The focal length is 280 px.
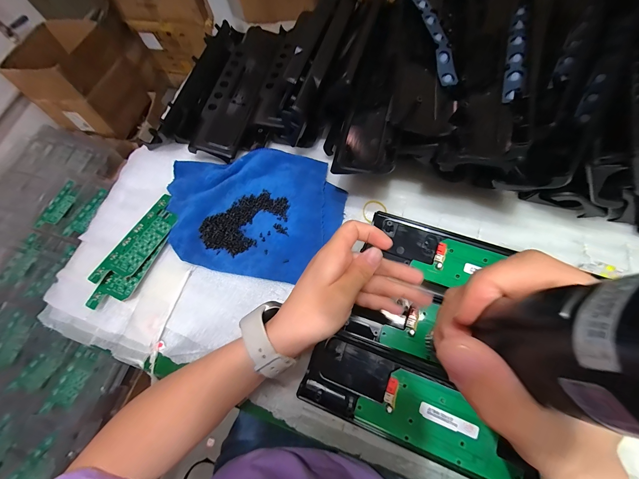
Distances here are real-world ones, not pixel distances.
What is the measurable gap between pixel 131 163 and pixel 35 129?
128.8cm

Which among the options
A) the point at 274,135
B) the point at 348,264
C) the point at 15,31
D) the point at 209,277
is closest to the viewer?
the point at 348,264

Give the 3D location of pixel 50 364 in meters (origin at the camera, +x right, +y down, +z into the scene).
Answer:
(-0.518, 0.241, 0.533)

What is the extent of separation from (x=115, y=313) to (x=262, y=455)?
0.884 feet

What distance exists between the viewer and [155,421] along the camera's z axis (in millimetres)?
239

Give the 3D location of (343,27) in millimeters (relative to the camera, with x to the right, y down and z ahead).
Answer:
(30, -263, 342)

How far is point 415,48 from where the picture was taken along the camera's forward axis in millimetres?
281

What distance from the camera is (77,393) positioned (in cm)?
51.2

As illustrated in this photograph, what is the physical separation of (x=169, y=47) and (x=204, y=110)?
1.262 m

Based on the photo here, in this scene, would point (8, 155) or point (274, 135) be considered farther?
point (8, 155)

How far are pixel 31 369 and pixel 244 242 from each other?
0.560 meters

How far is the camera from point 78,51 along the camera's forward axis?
1032 mm

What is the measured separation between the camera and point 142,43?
1.340 meters

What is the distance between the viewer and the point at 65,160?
3.643 ft

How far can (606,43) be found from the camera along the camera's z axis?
23.9 centimetres

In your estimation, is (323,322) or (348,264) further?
(348,264)

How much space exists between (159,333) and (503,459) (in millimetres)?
353

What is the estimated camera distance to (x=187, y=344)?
0.306 metres

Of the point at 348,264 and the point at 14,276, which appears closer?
the point at 348,264

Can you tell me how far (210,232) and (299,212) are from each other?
0.374 feet

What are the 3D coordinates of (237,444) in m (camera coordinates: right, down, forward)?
(-0.126, 0.314, 0.423)

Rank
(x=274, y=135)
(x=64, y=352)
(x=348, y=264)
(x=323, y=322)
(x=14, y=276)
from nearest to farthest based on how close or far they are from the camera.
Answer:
(x=323, y=322) < (x=348, y=264) < (x=274, y=135) < (x=64, y=352) < (x=14, y=276)

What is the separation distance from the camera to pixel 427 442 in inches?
9.45
